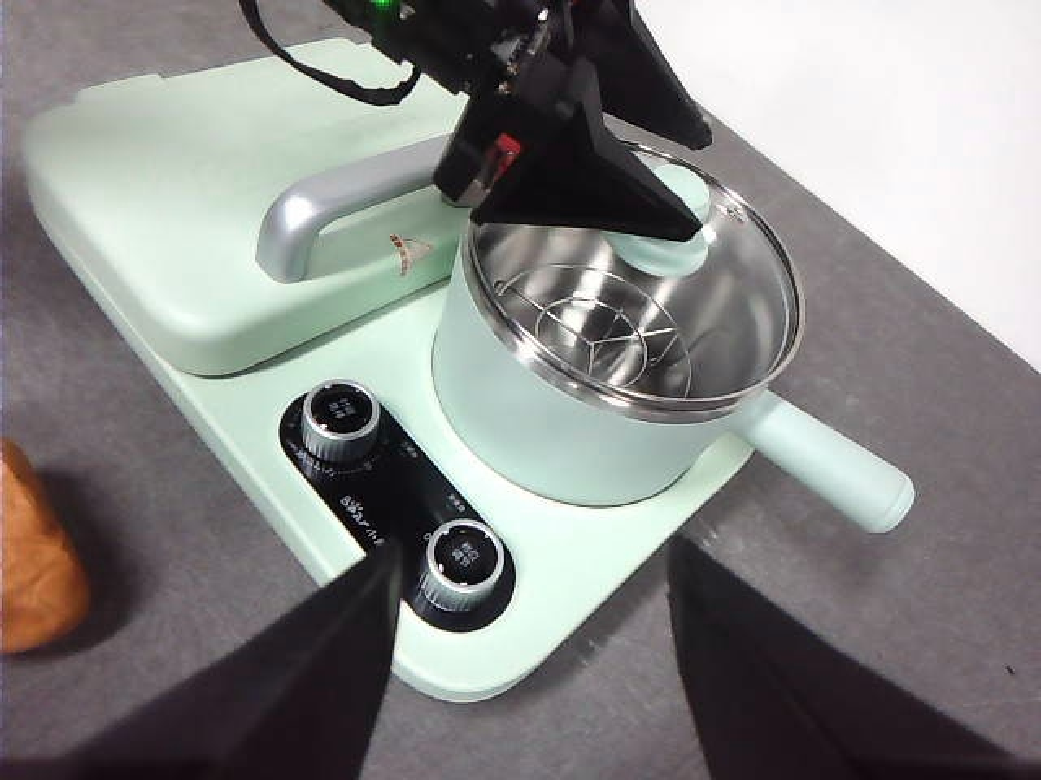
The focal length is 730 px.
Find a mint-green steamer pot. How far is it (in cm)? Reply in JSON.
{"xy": [605, 398], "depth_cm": 28.5}
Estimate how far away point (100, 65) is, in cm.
51.4
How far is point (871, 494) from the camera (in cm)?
32.7
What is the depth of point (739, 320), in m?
0.352
